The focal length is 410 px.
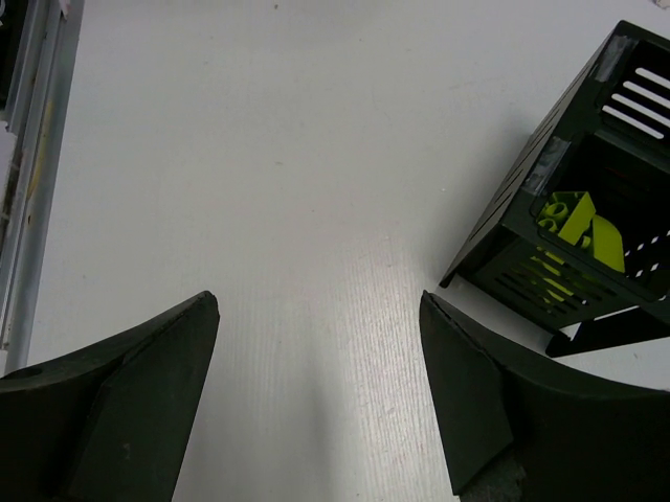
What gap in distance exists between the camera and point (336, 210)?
0.367m

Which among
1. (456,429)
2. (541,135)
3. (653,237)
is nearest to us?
(456,429)

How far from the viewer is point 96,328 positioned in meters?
0.325

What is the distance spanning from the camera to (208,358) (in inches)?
5.46

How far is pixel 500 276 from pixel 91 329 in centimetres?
31.9

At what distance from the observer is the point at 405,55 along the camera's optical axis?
429mm

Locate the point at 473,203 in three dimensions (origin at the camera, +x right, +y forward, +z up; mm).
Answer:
(126, 373, 49)

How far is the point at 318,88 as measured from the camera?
411 mm

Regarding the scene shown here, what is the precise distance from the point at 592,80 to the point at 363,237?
197mm

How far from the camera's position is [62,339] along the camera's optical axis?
320 millimetres

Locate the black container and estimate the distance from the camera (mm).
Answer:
[513,220], 224 mm

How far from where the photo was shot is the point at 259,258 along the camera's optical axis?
34.9 centimetres

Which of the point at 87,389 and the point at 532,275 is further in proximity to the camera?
the point at 532,275

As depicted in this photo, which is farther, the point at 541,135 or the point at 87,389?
the point at 541,135

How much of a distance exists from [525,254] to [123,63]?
42.2cm

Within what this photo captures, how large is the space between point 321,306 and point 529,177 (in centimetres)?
18.2

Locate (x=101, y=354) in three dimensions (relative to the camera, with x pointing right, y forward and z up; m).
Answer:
(-0.051, 0.089, -0.021)

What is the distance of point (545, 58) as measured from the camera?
17.08 inches
